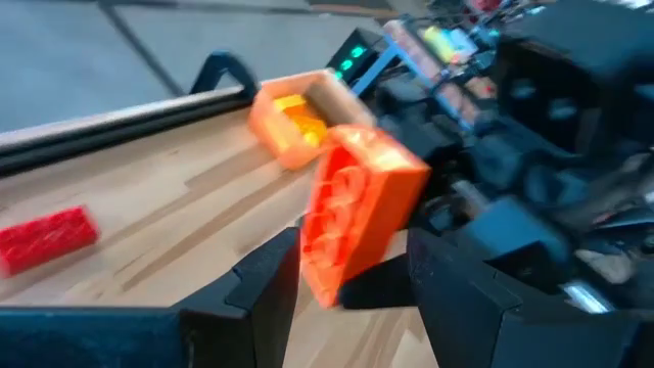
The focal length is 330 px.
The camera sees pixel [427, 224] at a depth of 164mm.
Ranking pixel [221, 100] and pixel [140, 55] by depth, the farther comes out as pixel [140, 55].
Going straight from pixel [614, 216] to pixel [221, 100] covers 459mm.
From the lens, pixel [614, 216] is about 145mm away.
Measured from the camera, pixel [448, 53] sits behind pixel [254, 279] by 1494mm.
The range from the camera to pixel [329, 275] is 138mm.
